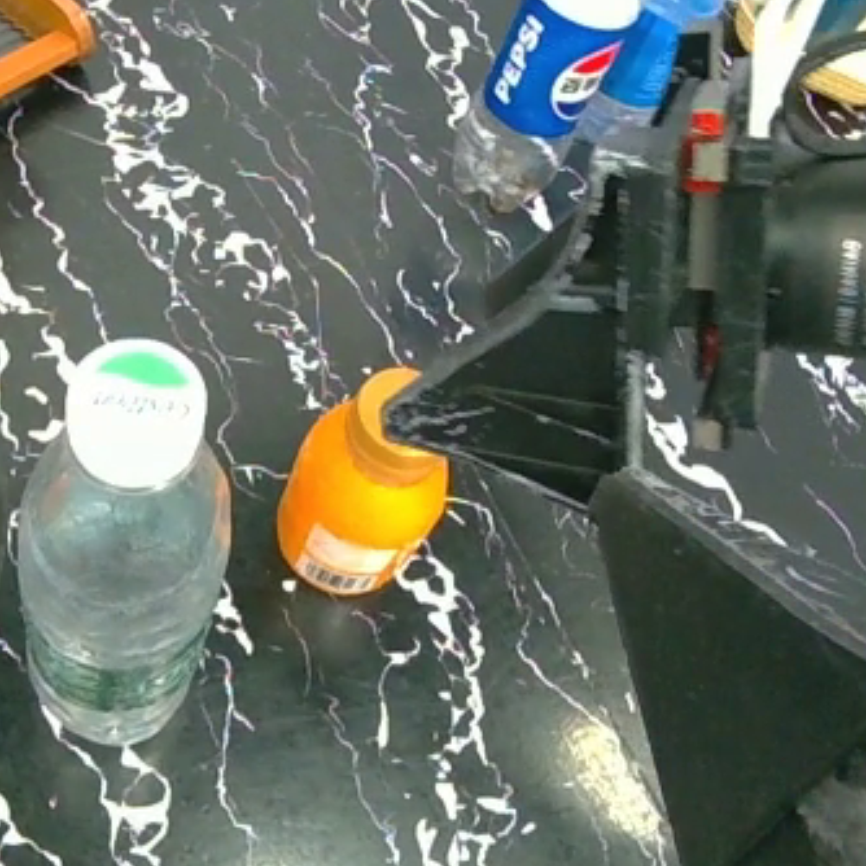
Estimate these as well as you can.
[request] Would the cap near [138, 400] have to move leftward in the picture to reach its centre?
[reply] no
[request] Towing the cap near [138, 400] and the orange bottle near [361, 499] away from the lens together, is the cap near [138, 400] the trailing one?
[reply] yes
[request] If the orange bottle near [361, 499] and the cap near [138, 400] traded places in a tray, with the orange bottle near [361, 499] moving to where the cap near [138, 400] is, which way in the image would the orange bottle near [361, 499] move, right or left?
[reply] left
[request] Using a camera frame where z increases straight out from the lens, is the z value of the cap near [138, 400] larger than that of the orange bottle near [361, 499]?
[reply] no
